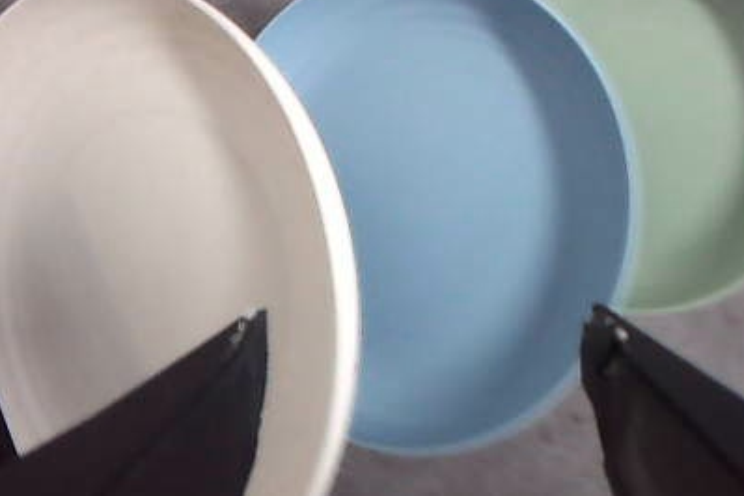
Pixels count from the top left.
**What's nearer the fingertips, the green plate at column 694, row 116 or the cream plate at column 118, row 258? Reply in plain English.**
Between the green plate at column 694, row 116 and the cream plate at column 118, row 258, the end effector is closest to the cream plate.

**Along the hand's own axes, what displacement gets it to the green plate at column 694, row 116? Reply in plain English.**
In the end effector's own frame, reaching the green plate at column 694, row 116 takes a move of 142 mm right, 62 mm down and 318 mm forward.

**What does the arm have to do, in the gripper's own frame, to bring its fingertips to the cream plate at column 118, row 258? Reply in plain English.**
Using the gripper's own axes, the move from the fingertips to the cream plate at column 118, row 258 is 108 mm left, 63 mm down and 152 mm forward.

